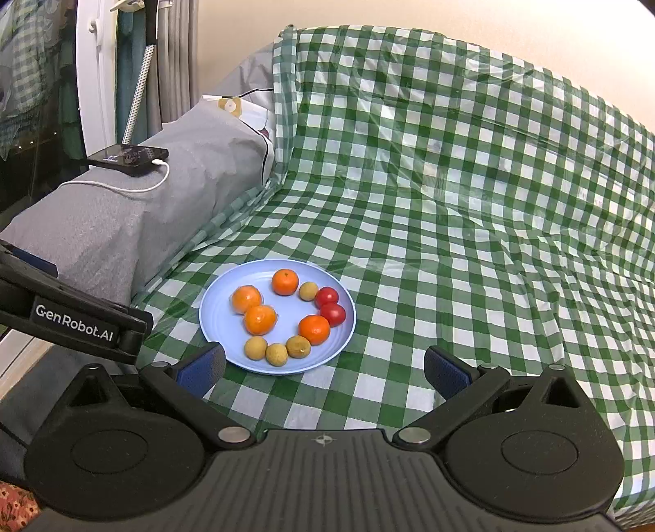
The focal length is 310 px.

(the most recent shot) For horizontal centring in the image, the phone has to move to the right.
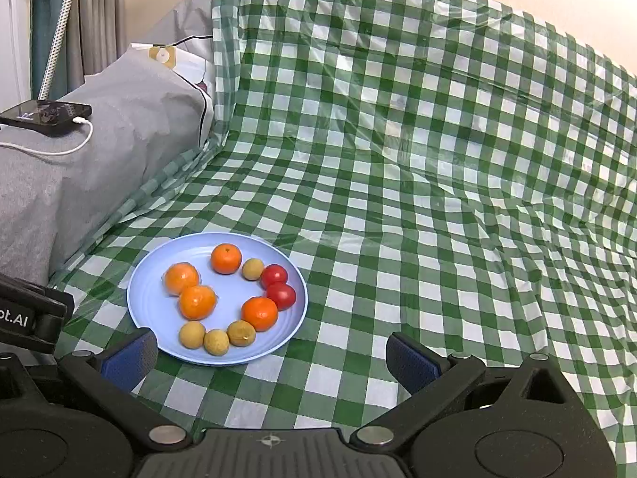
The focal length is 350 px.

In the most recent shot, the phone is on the left.
